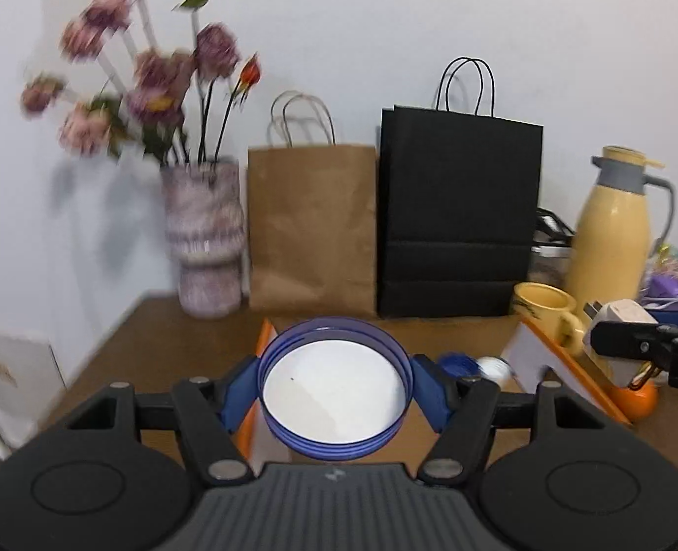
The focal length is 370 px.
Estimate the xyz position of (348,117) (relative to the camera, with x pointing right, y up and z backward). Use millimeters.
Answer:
(16, 265, -578)

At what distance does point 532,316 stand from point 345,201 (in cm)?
33.1

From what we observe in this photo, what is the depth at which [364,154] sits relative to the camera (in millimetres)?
549

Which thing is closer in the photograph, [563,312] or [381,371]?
[381,371]

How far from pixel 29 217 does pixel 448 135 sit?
856 mm

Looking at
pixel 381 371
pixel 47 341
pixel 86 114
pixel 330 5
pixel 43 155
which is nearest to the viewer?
pixel 381 371

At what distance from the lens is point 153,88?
353mm

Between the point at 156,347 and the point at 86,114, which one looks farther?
the point at 156,347

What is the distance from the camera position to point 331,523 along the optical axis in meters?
0.047

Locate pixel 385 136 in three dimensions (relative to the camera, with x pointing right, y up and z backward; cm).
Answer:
(7.0, 20.9, -52.3)

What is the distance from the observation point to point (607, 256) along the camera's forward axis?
0.447m

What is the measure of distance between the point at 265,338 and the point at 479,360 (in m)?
0.272

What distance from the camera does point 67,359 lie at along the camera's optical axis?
0.727m

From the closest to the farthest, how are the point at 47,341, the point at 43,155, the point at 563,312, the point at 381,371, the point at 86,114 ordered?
the point at 381,371 < the point at 86,114 < the point at 563,312 < the point at 43,155 < the point at 47,341

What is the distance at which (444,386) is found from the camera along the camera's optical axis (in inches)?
4.37

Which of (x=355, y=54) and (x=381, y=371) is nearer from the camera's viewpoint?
(x=381, y=371)

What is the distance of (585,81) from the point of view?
554 mm

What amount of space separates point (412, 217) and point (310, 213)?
0.158 meters

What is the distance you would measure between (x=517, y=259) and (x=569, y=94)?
0.376 metres

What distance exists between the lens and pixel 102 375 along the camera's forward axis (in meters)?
0.400

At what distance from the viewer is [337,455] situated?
133 millimetres

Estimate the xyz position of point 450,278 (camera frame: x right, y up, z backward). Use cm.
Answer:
(17.7, -0.4, -56.6)

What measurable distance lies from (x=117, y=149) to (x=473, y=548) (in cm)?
55.2
